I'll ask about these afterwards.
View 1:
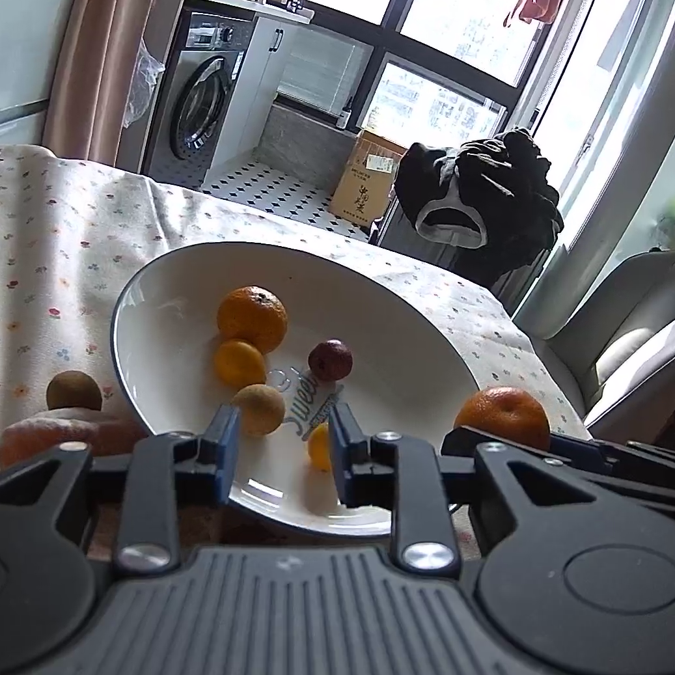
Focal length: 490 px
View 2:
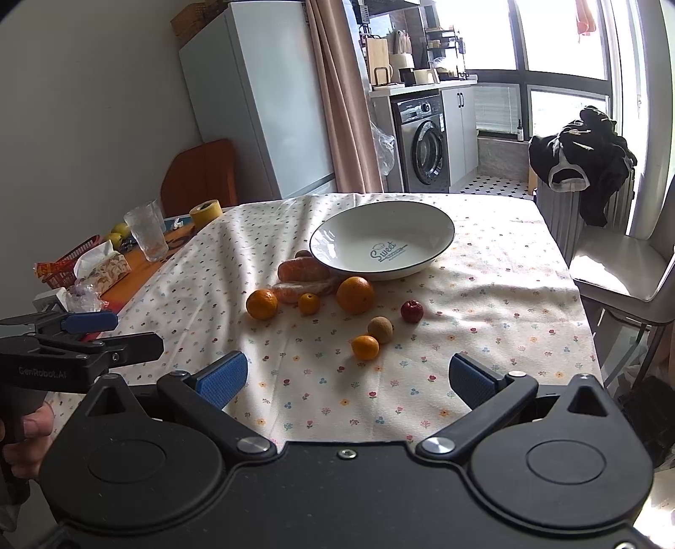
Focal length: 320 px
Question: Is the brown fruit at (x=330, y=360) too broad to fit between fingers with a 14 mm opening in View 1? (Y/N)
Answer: Y

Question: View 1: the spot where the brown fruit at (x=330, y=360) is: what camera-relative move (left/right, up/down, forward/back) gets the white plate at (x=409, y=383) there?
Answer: 52 mm to the left, 18 mm up, 19 mm back

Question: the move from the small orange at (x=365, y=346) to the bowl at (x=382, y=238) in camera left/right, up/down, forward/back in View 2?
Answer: 38 mm to the right, 128 mm up, 185 mm forward

